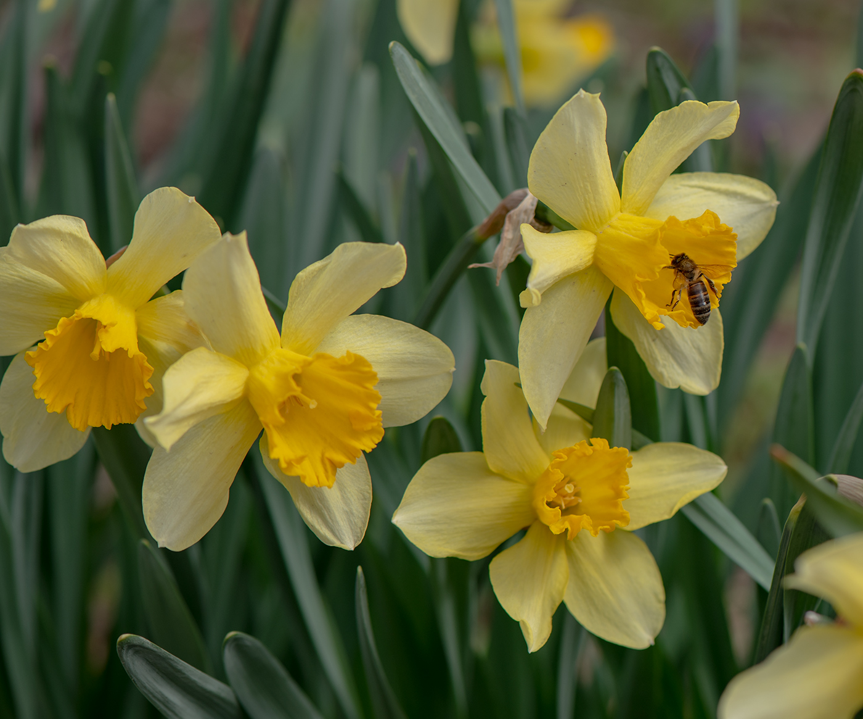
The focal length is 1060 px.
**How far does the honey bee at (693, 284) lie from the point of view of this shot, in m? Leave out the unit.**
0.201

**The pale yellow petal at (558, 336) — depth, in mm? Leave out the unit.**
193

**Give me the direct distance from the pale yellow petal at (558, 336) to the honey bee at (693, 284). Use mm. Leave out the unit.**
29

